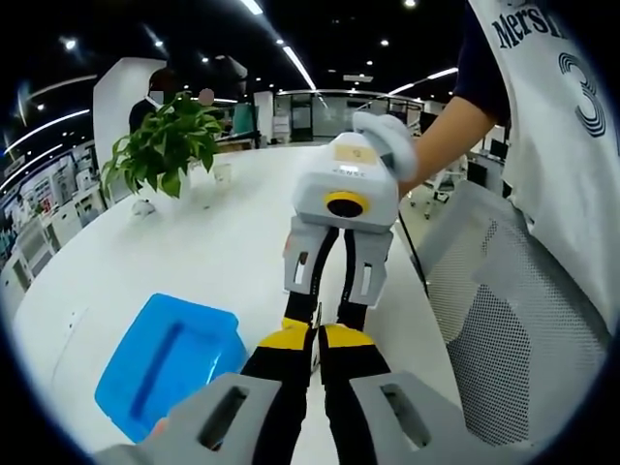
Point (238, 91) has a depth from the camera of 150.6 centimetres.
The potted plant at pixel (170, 141) has a depth from the camera of 36.2 centimetres.
The straight-line distance between the potted plant at pixel (170, 141) and point (215, 189) is 31.0 centimetres.
From the viewpoint of this photo, the container at pixel (164, 363) is 15.1 centimetres away.
The distance from the camera to point (150, 149) is 34.5 centimetres.
Point (304, 314) sits 15.4 centimetres from the camera.
Point (154, 138) and point (301, 116) differ in depth, and the closer of them is point (154, 138).
